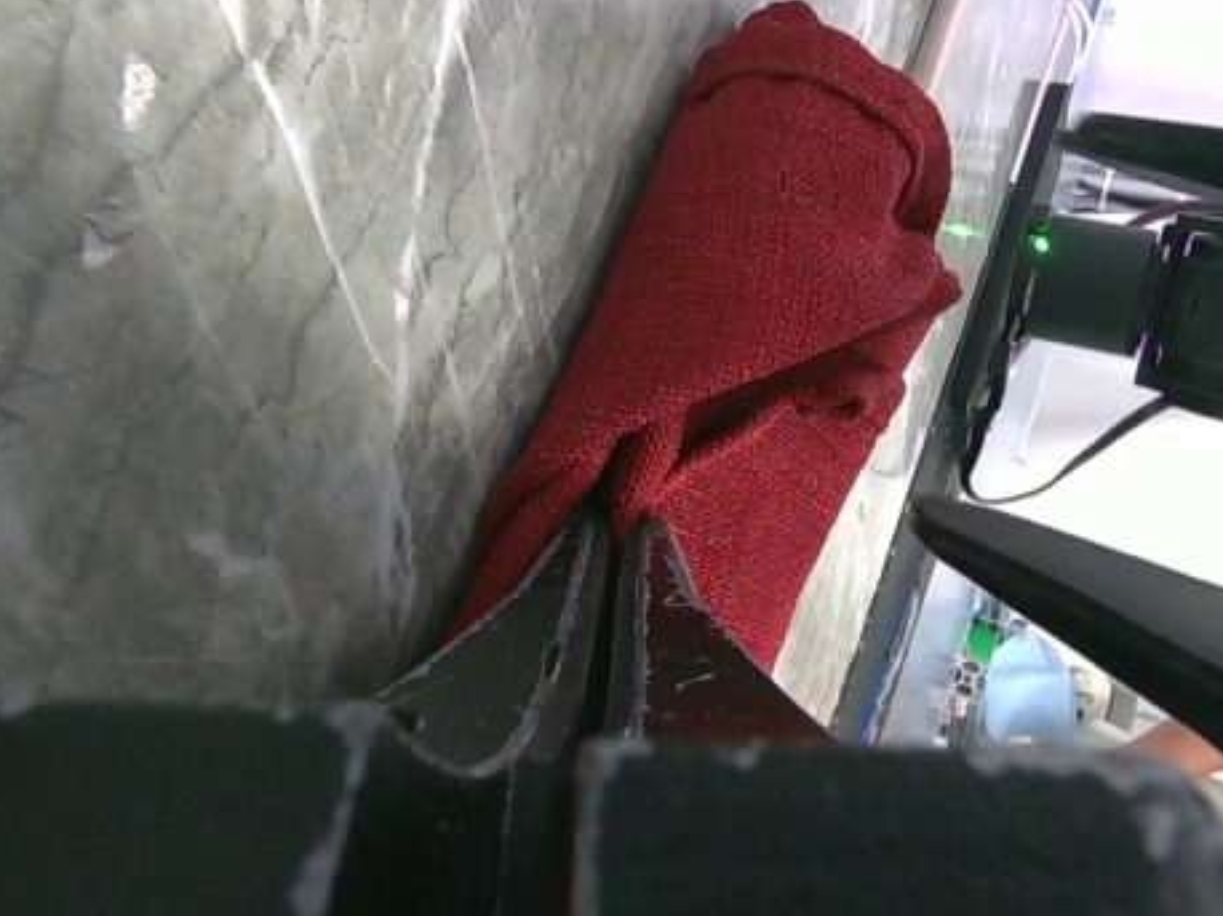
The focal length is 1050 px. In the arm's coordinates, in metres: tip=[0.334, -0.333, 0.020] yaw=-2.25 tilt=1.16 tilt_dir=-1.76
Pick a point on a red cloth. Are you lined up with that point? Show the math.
Red cloth: at (730, 385)
Going straight down, the gripper lands at: (622, 536)
Error right in the picture ≈ 0.003 m
Error up in the picture ≈ 0.025 m
Picture right, in the arm's axes = (cos(yaw), sin(yaw)) = (cos(-2.25), sin(-2.25)) = (-0.628, -0.778)
Picture up, in the arm's axes = (-sin(yaw), cos(yaw)) = (0.778, -0.628)
Move = error right × picture right + error up × picture up = 0.003 × (-0.628, -0.778) + 0.025 × (0.778, -0.628) = (0.018, -0.018) m
Target = tip + move = (0.334, -0.333) + (0.018, -0.018) = (0.352, -0.351) m
Length of the move = √(0.018² + (-0.018)²) = 0.025 m
Lined up (within 0.02 m)? 0.025 ≥ 0.02, so no
